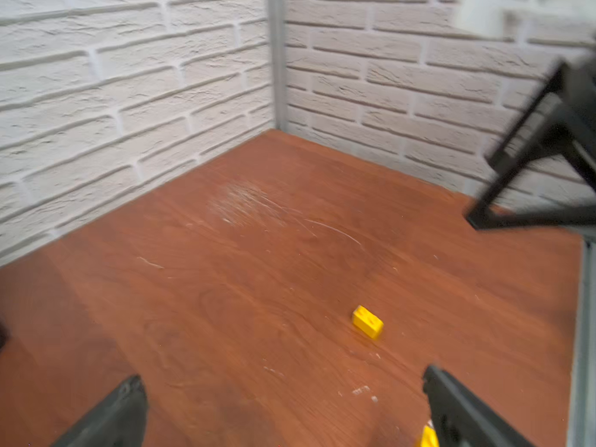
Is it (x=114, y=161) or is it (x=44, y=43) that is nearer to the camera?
(x=44, y=43)

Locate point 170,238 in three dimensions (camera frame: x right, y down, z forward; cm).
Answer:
(-21.4, 2.4, 48.1)

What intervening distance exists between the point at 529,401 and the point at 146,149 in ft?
2.239

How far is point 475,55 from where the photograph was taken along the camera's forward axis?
1.683 ft

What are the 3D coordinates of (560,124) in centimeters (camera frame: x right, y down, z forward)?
(12.1, -4.3, 13.7)

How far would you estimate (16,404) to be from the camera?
30.3cm

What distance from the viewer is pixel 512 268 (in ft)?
1.386

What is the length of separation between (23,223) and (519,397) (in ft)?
2.352

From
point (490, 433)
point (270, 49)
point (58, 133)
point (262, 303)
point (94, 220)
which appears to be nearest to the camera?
point (490, 433)

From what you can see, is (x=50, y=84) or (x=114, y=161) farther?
(x=114, y=161)

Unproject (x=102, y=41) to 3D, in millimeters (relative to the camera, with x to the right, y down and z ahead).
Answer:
(-322, -281, 461)

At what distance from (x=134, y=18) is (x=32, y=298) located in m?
0.450

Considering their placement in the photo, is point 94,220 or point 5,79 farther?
point 94,220

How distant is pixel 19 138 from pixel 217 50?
394 millimetres

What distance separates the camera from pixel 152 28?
0.514 meters

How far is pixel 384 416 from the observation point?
0.291 m

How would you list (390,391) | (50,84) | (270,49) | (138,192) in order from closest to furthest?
(390,391) → (50,84) → (138,192) → (270,49)

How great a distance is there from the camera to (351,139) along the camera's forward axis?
29.36 inches

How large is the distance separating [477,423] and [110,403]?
9.3 centimetres

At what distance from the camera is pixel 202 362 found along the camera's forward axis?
33.1cm

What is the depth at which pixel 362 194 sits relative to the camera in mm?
553

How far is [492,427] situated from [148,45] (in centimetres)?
65.4

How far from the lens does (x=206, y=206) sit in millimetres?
541
